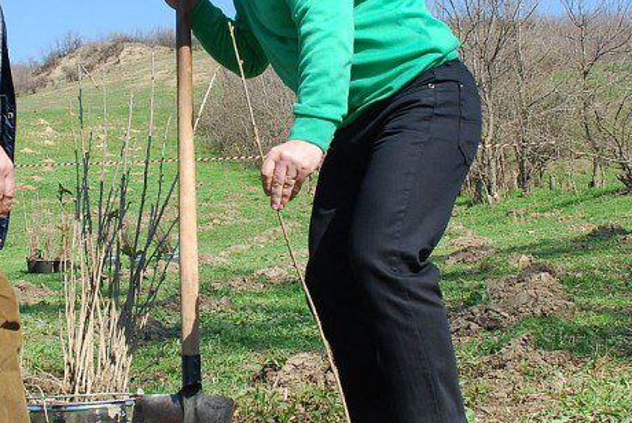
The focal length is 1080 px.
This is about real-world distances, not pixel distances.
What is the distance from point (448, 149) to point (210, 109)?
23.8m

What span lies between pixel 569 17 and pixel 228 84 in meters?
7.31

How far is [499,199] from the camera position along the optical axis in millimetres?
20437

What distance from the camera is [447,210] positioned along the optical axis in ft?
9.45

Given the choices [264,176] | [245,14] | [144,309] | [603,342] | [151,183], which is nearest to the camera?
[264,176]

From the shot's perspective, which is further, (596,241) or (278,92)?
(278,92)

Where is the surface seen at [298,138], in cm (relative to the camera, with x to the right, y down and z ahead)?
(-4, -18, 261)

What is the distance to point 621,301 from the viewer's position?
260 inches

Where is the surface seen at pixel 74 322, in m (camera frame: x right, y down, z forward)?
(-0.80, 0.37, 3.52)

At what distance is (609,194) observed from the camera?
59.7 feet

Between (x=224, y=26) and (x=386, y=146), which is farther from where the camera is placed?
(x=224, y=26)

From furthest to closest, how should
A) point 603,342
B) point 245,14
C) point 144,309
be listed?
point 603,342, point 144,309, point 245,14

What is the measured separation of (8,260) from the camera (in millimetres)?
15863

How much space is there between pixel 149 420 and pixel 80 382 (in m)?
0.54

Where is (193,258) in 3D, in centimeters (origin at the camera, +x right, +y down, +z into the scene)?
(-36, 14, 316)

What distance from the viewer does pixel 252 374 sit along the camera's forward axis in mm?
4893

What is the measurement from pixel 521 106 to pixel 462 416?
721 inches

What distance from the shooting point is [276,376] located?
4627 millimetres

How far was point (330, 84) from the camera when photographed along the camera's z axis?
2.65 m

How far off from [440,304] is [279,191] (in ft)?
1.80

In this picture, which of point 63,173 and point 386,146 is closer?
point 386,146

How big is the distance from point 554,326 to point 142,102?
2410cm

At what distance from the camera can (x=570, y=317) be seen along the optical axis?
603 centimetres
